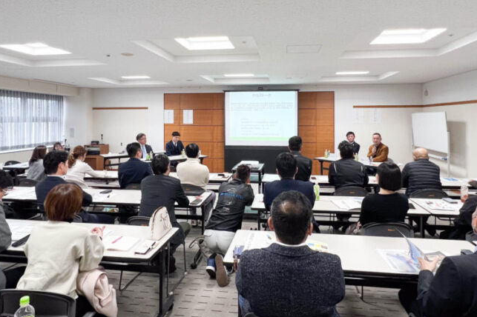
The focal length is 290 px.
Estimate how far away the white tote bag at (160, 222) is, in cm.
242.0
